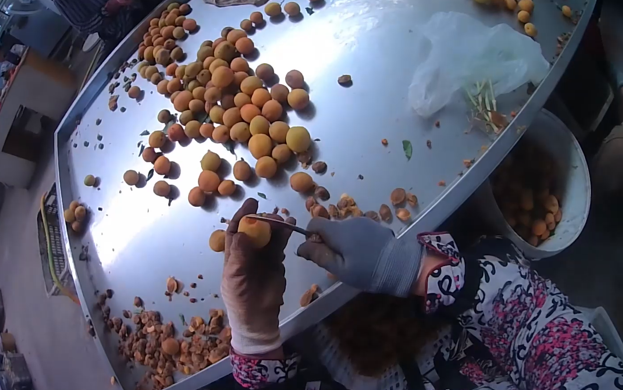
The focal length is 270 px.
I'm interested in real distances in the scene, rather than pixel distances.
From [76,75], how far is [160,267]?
2847 mm

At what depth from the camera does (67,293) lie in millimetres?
814

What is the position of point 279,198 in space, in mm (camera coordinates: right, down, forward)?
(-54, 6, 465)

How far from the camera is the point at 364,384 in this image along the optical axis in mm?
585

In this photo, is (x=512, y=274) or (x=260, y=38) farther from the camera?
(x=260, y=38)

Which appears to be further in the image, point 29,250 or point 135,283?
point 29,250

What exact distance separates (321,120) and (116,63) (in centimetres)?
85.8

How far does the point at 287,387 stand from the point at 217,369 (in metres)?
0.161

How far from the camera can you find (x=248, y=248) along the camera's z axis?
27.3cm

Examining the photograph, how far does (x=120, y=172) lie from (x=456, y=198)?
0.742 metres

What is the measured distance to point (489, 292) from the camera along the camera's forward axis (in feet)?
0.739

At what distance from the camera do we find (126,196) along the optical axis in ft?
1.853

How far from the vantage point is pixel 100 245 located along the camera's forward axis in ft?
1.818

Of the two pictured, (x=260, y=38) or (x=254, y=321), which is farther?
(x=260, y=38)

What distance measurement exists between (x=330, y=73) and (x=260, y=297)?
1.373ft

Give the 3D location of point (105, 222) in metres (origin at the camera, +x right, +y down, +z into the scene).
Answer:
(-0.537, 0.067, 0.566)

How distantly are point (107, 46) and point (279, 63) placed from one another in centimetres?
91.8

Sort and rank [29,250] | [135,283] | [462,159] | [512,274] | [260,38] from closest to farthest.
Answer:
[512,274] < [462,159] < [135,283] < [260,38] < [29,250]

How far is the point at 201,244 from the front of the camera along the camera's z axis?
47.5 centimetres

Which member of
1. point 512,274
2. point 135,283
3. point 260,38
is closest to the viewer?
point 512,274

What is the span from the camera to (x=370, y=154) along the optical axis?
43.5 cm

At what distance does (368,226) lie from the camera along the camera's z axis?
276mm

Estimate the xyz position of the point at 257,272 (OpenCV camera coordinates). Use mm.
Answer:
(-57, 82, 279)
